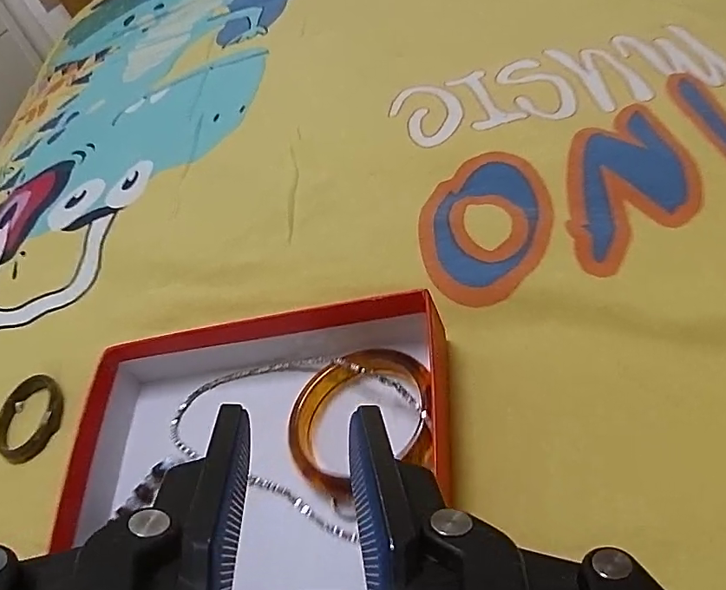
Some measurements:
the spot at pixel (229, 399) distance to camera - 0.292 meters.
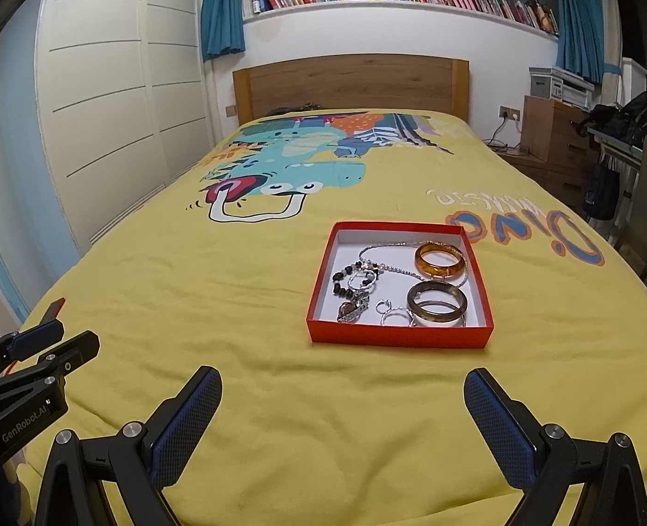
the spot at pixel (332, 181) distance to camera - 0.719 meters.
